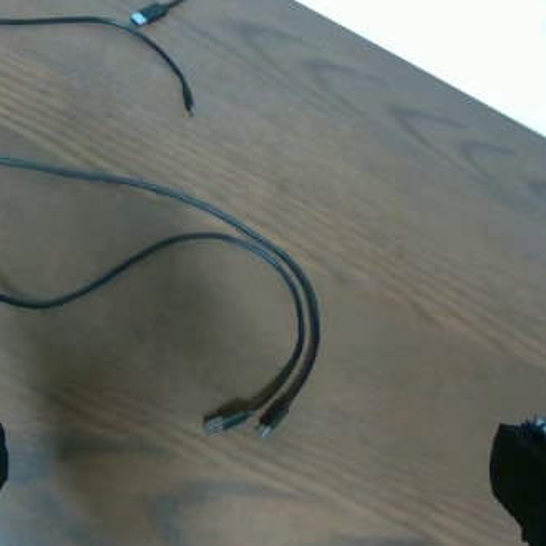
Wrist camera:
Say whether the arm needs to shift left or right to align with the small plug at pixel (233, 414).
left
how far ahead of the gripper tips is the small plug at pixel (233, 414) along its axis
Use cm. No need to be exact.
22 centimeters
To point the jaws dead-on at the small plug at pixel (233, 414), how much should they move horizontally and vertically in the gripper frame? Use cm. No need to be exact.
1 centimeter left and 19 centimeters down
